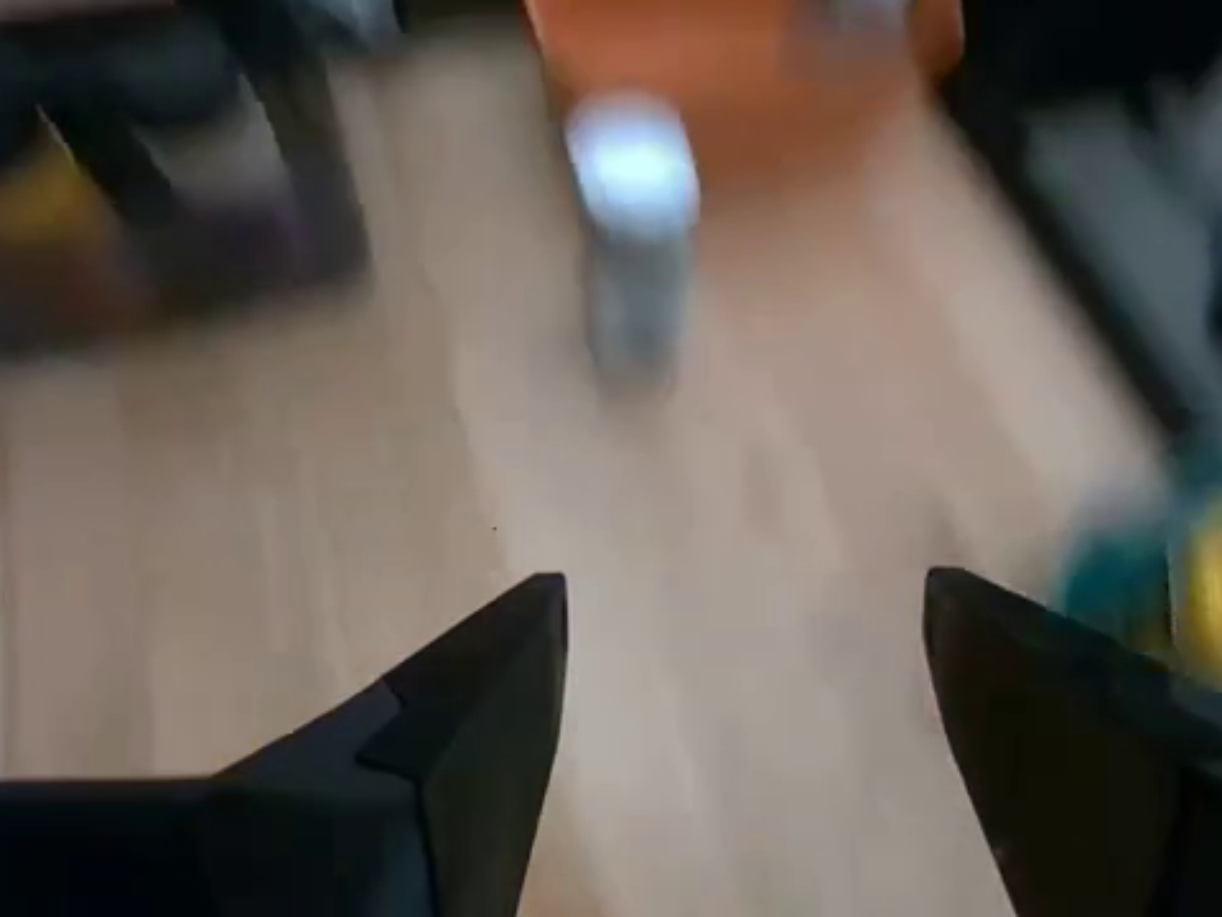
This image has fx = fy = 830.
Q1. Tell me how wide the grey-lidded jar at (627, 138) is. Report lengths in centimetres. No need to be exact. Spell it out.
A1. Four centimetres

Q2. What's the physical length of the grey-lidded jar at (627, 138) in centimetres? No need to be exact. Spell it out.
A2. Twelve centimetres

